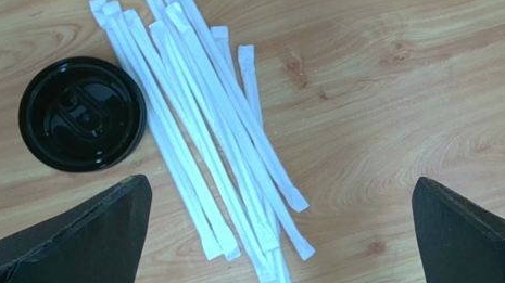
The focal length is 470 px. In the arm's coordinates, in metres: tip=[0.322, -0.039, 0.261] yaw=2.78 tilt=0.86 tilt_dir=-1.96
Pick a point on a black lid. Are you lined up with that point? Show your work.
Black lid: at (83, 104)
Where the gripper would land if lowered vertically: (273, 146)
Gap right in the image ≈ -0.153 m
Gap up in the image ≈ 0.032 m
Image right, in the arm's axes = (cos(yaw), sin(yaw)) = (cos(2.78), sin(2.78)) = (-0.935, 0.354)
Image up, in the arm's axes = (-sin(yaw), cos(yaw)) = (-0.354, -0.935)
Move = gap right · image right + gap up · image up = -0.153 · (-0.935, 0.354) + 0.032 · (-0.354, -0.935) = (0.132, -0.084) m
New position = tip + move = (0.322, -0.039) + (0.132, -0.084) = (0.454, -0.123) m
Length of the move = √(0.132² + (-0.084)²) = 0.156 m
Lined up (within 0.02 m)? 0.156 ≥ 0.02, so no
